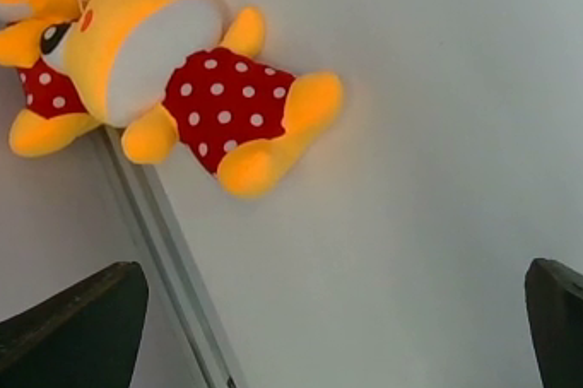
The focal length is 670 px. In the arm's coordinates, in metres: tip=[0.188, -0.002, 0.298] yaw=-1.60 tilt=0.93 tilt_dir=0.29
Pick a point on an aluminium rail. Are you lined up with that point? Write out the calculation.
Aluminium rail: pixel (185, 277)
Spot straight below the gripper: (519, 220)
Offset right in the image ~ -0.256 m
Offset up in the image ~ -0.048 m
Image right, in the arm's axes = (cos(yaw), sin(yaw)) = (cos(-1.60), sin(-1.60)) = (-0.029, -1.000)
Image up, in the arm's axes = (-sin(yaw), cos(yaw)) = (1.000, -0.029)
Move = offset right * image right + offset up * image up = -0.256 * (-0.029, -1.000) + (-0.048) * (1.000, -0.029) = (-0.041, 0.257) m
New position = tip + move = (0.188, -0.002) + (-0.041, 0.257) = (0.147, 0.255) m
Distance to move = sqrt((-0.041)**2 + 0.257**2) = 0.260 m
Lined up (within 0.02 m)? 0.260 >= 0.02, so no
